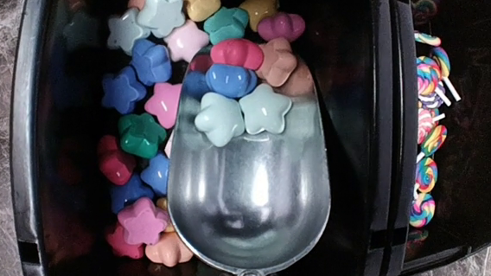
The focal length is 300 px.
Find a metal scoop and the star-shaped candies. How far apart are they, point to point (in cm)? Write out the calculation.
Metal scoop: at (248, 188), depth ≈ 11.8 cm
Star-shaped candies: at (136, 136), depth ≈ 12.7 cm
Offset in the image plane ≈ 5.5 cm
Depth offset = 12.7 − 11.8 = 0.9 cm
Straight-line distance = √(offset in the image plane² + depth offset²) = √(5.5² + 0.9²) = 5.6 cm
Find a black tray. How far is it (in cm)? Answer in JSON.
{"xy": [24, 144], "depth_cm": 6.6}
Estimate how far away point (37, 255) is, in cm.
6.7
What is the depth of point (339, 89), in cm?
11.0
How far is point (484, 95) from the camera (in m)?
0.149
